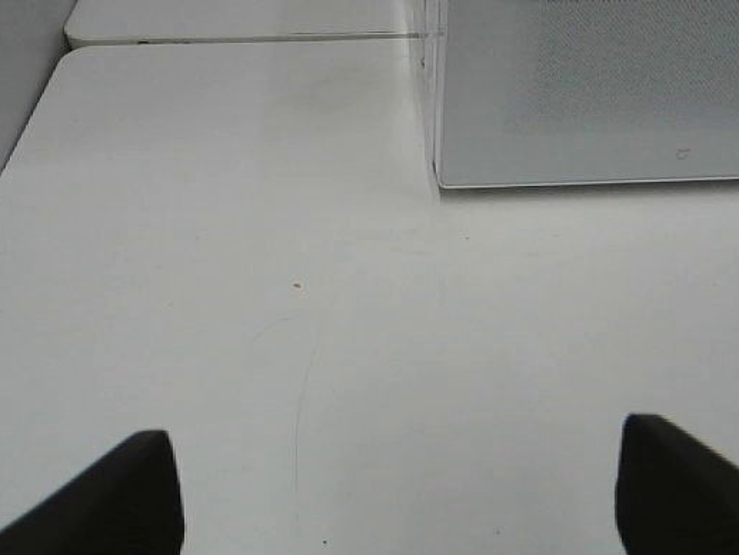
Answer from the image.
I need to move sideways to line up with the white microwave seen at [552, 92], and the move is 11 cm to the right.
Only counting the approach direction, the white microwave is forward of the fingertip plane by 39 cm.
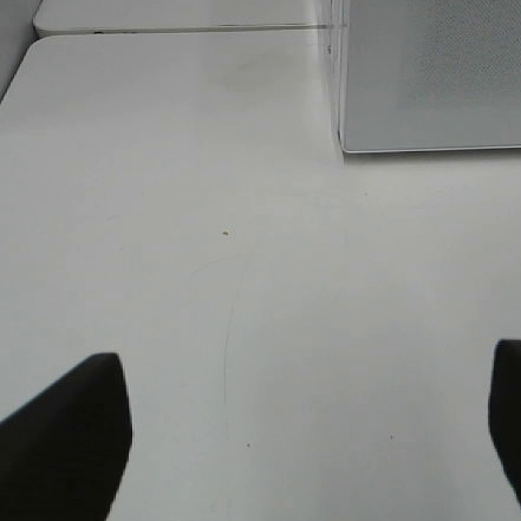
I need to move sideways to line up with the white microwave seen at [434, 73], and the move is 10 cm to the right.
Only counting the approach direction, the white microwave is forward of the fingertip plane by 39 cm.
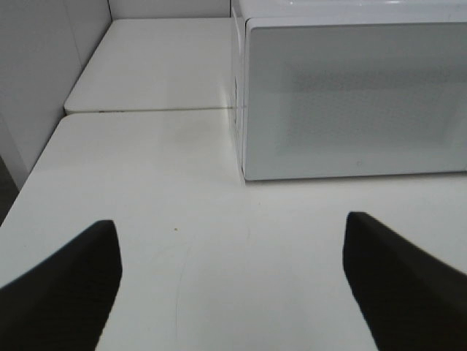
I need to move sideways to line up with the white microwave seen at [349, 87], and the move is 16 cm to the right.
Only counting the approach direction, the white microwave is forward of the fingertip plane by 37 cm.
